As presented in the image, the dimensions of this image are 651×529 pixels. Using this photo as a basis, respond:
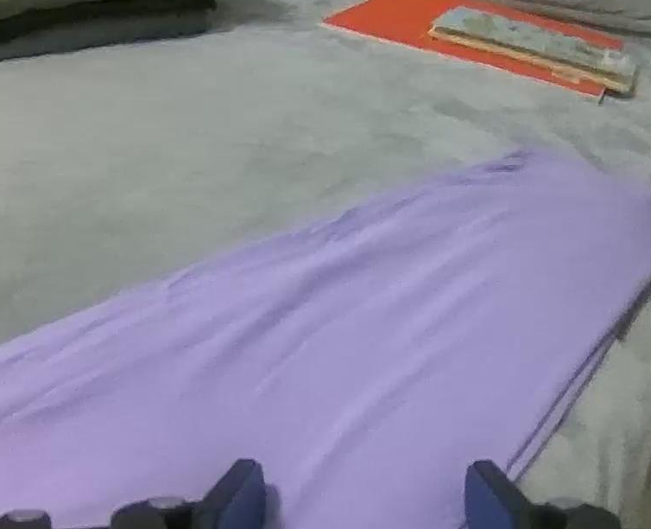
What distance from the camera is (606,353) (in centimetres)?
21.8

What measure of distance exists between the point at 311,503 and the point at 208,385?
0.160 feet

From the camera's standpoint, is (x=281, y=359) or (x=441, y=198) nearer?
(x=281, y=359)

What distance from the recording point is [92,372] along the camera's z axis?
0.184 meters

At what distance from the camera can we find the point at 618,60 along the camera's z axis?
1.576ft

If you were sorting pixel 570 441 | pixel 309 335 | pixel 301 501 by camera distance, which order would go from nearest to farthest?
1. pixel 301 501
2. pixel 570 441
3. pixel 309 335

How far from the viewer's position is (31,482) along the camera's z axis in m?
0.152

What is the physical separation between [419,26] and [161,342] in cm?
41.7

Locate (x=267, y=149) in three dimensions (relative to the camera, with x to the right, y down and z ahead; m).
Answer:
(-0.030, -0.059, 0.325)

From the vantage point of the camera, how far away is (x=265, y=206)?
279mm

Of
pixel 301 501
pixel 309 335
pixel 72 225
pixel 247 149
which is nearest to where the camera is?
pixel 301 501

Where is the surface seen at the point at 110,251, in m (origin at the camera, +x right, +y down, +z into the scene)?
(-0.084, -0.006, 0.244)

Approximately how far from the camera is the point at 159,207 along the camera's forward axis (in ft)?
0.892

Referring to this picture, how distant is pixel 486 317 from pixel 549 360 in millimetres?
27

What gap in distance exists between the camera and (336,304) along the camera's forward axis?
21.9 centimetres

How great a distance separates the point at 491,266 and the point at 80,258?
159mm

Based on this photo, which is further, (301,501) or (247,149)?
(247,149)

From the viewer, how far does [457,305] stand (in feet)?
0.737

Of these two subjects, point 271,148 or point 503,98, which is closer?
point 271,148

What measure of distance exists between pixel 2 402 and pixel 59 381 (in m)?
0.019

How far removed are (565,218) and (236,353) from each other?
0.167 metres

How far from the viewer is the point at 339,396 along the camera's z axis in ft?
0.613

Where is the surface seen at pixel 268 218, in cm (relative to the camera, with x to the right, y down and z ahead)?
(-2.4, -1.9, 27.1)
